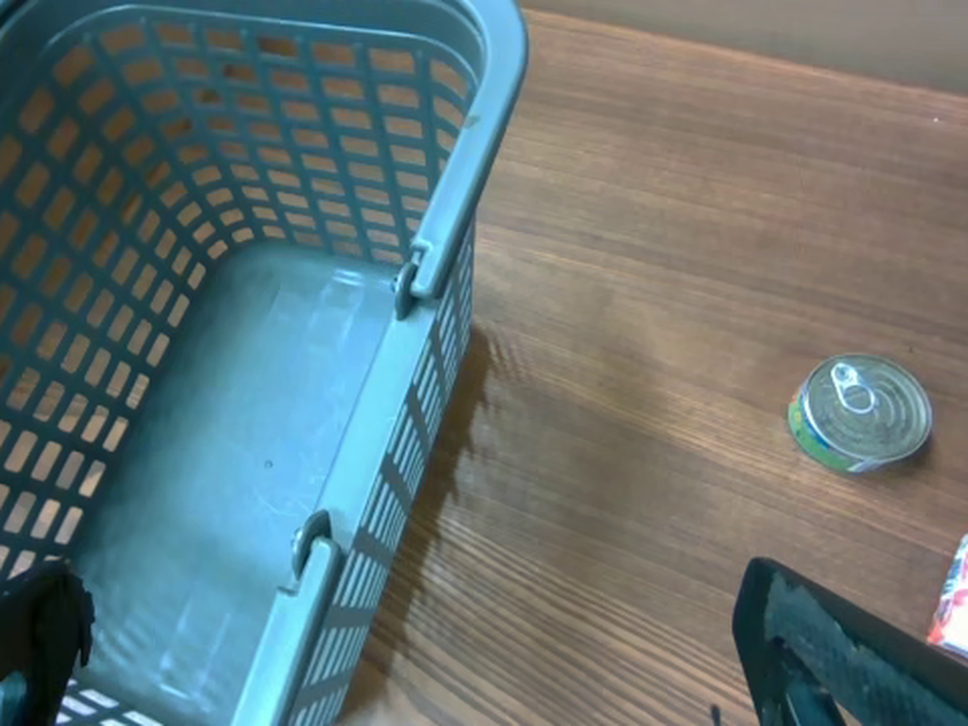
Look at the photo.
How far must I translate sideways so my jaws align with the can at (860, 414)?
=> right by 0.298 meters
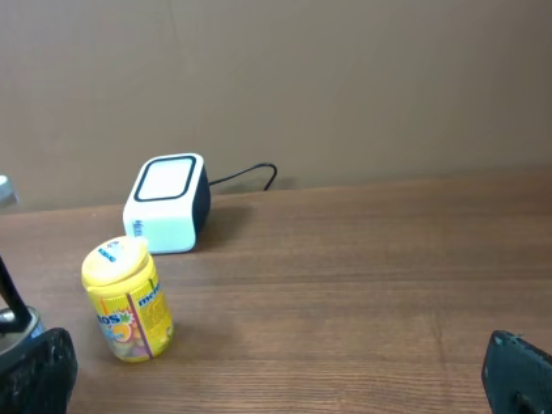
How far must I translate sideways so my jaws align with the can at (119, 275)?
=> left by 0.125 meters
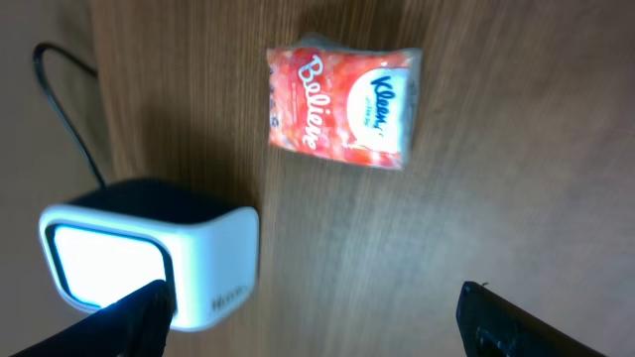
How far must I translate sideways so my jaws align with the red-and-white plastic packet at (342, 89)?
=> right by 0.012 meters
